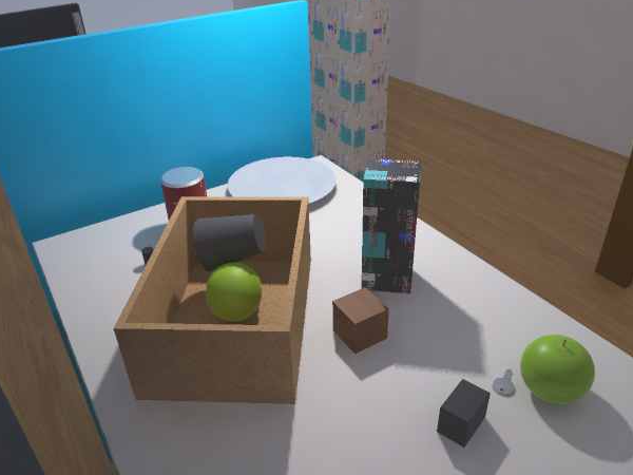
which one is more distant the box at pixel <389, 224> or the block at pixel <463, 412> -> box
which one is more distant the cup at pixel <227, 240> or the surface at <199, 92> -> surface at <199, 92>
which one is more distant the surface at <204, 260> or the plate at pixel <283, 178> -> plate at pixel <283, 178>
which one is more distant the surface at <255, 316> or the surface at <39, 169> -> surface at <39, 169>
